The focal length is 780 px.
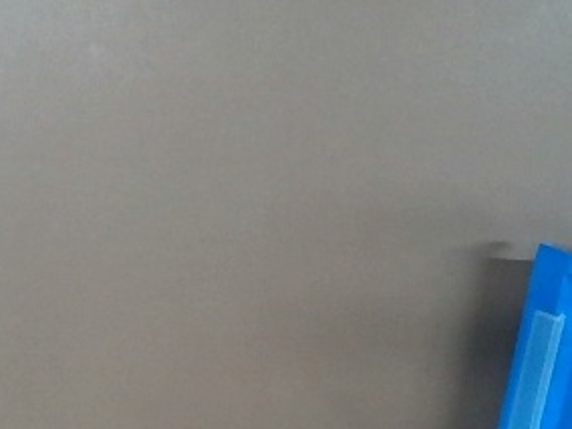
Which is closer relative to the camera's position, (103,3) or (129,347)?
(103,3)

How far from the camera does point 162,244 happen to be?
62.5 cm

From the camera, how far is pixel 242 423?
2.147 feet

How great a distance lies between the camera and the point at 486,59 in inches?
24.35

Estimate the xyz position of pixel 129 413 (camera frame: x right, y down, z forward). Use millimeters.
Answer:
(-132, 169, 646)

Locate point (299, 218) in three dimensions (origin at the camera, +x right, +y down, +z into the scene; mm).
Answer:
(8, 4, 630)

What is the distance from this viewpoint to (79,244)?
62.0cm

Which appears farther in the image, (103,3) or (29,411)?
(29,411)

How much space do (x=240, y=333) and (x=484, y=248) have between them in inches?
8.06

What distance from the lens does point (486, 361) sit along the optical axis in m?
0.66

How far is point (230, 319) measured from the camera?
0.64 meters

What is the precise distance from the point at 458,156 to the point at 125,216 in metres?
0.26

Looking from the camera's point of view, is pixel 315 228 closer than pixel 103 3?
No

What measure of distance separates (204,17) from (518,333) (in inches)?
13.73

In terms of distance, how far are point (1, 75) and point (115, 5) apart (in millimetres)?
106

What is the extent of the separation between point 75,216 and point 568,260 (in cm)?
37.3

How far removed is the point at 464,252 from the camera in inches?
25.30

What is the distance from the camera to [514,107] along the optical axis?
0.63 meters

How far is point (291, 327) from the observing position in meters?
0.64

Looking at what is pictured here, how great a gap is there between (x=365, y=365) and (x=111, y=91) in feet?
0.99

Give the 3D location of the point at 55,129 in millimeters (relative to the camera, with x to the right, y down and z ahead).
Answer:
(-183, -67, 603)
